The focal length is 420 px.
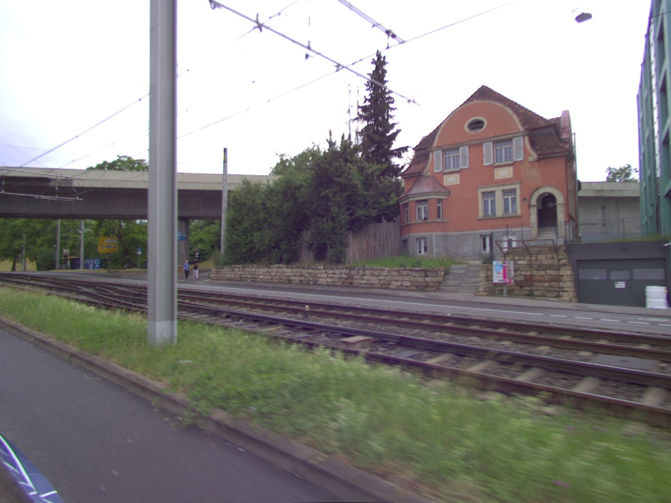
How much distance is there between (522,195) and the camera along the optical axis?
26176 mm

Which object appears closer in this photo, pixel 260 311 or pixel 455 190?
pixel 260 311

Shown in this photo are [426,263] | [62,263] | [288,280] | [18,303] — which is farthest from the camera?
[62,263]

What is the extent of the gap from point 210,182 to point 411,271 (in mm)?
28269

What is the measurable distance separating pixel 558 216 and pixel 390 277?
12382 millimetres

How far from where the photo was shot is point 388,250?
30.2 meters

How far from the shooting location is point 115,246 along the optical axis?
55.1 metres

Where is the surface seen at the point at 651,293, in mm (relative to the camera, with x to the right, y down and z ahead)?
(14680, 1883, 19085)

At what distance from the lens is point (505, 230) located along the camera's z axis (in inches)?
1048

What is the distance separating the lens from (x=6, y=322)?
9314 millimetres

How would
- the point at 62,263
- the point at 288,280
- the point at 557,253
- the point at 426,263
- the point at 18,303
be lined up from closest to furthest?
the point at 18,303 → the point at 557,253 → the point at 426,263 → the point at 288,280 → the point at 62,263

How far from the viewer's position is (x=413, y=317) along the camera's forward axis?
11.0m

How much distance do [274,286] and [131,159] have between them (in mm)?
49430

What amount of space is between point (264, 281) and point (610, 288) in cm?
2237

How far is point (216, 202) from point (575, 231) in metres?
37.2

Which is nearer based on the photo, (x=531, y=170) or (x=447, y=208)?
(x=531, y=170)

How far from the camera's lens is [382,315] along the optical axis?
11480 millimetres

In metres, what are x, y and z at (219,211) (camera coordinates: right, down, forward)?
(-13.23, -4.42, 48.19)

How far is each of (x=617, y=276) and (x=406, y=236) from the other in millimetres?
13370

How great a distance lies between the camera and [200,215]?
4810cm

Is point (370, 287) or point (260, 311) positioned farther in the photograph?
point (370, 287)

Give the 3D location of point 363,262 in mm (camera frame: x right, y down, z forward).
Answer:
(1766, 660, 25619)

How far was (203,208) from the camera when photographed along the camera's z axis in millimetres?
47793
